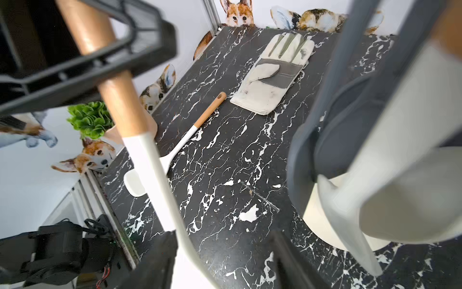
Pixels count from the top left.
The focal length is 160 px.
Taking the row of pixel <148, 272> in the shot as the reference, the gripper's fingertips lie above it.
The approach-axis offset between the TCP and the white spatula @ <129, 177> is 11 in.
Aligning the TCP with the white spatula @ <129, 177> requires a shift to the left.
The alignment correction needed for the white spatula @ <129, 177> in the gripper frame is 10 in to the left and 6 in down.
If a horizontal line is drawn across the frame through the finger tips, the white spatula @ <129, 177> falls above it.
